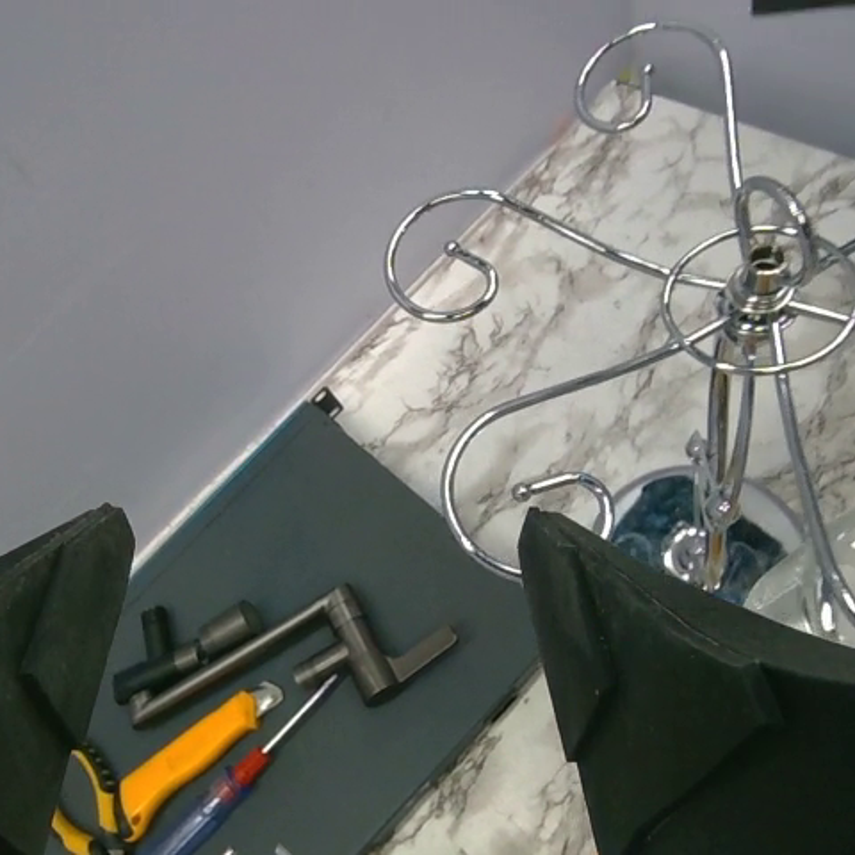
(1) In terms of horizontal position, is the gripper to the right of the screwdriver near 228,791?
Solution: yes
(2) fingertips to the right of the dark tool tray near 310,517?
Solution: yes
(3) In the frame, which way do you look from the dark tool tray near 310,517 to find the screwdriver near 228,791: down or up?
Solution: down
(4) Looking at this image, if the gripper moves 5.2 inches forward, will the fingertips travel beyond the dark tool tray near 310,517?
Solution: no
